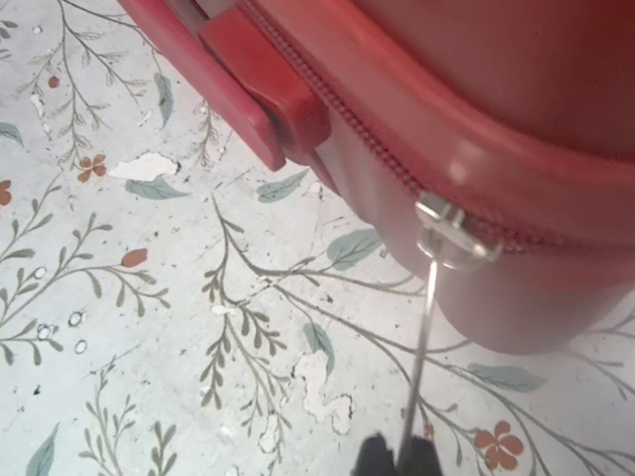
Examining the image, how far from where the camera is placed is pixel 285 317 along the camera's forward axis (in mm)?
213

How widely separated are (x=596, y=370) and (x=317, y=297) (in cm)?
10.9

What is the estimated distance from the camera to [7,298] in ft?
0.80

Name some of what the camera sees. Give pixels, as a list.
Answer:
- metal slider (452, 234)

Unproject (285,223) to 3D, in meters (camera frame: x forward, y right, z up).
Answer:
(0.229, -0.012, 0.007)

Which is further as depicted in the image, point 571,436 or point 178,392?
point 178,392

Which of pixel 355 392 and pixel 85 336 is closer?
pixel 355 392

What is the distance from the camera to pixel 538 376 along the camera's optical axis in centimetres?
18.4

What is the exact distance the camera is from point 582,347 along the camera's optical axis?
184 millimetres

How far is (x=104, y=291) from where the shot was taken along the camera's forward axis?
235 millimetres

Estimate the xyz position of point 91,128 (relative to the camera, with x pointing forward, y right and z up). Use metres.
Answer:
(0.272, -0.109, 0.052)

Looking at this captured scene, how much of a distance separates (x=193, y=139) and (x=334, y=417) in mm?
138

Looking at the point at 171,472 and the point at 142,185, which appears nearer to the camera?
the point at 171,472

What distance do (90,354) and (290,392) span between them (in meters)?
0.08

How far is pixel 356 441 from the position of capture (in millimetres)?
190

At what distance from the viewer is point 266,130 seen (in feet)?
0.36

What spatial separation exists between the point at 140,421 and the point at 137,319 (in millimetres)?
37

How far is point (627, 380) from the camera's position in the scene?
176 millimetres
